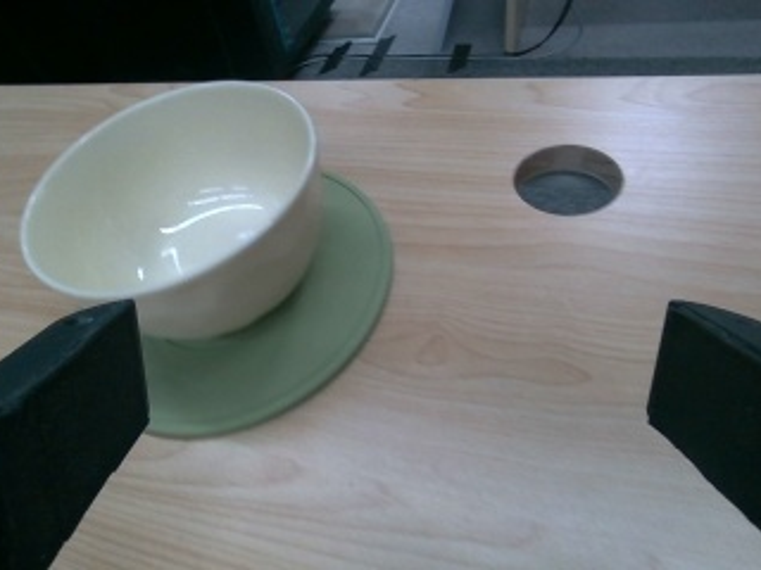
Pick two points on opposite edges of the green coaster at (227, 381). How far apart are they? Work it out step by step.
Physical size ≈ 13.5 cm
Opposite edges: (153, 433), (384, 227)
Size in the image = sqrt((384 - 153)^2 + (433 - 227)^2) = 310 px
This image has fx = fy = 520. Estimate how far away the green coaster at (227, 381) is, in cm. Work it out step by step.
Depth = focal length * physical size / size in the image = 520 * 13.5 / 310 = 22.6 cm
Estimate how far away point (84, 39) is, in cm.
118.2
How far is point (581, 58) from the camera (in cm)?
133.7
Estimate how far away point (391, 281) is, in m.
0.231
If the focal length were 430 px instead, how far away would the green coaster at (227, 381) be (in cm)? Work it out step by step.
Depth = focal length * physical size / size in the image = 430 * 13.5 / 310 = 18.7 cm
